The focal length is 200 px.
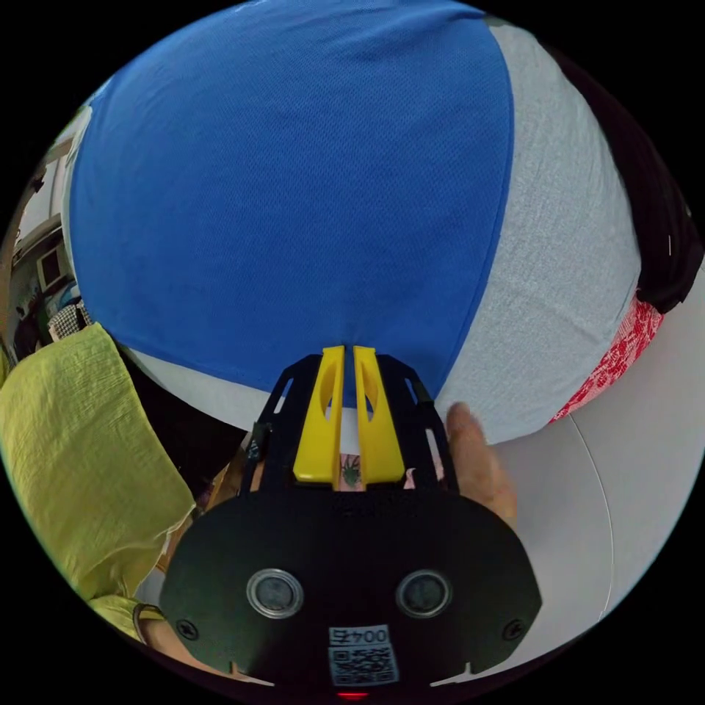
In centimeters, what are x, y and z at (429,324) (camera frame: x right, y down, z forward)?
(6.3, -2.7, 15.6)

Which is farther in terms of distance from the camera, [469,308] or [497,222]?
[469,308]

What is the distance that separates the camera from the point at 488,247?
4.36 inches

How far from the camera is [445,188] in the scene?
0.094m

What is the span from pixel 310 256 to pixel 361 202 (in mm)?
52

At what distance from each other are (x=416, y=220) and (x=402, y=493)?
144 mm

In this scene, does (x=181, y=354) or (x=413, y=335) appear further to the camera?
(x=181, y=354)

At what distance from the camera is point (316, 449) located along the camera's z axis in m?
0.066

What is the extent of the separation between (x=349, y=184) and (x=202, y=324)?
188mm

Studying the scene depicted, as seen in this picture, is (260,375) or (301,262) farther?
(260,375)

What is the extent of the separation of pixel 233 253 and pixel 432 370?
0.660 ft

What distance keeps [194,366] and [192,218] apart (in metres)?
0.176

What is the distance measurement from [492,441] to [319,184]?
38.0 cm

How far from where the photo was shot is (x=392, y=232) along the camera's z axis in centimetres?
11.8

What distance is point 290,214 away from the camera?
0.116 m

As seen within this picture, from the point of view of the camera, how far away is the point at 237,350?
193 mm

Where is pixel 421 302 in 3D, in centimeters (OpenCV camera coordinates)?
(5.3, -4.3, 14.6)

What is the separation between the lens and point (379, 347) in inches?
6.93

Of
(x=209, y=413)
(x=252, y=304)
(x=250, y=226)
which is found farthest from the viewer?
(x=209, y=413)

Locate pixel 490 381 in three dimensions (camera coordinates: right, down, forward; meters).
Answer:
(0.148, 0.025, 0.189)

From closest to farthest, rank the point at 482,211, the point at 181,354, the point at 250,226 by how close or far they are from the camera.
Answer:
the point at 482,211 < the point at 250,226 < the point at 181,354

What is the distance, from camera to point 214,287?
0.500 feet

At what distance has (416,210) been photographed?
0.350ft
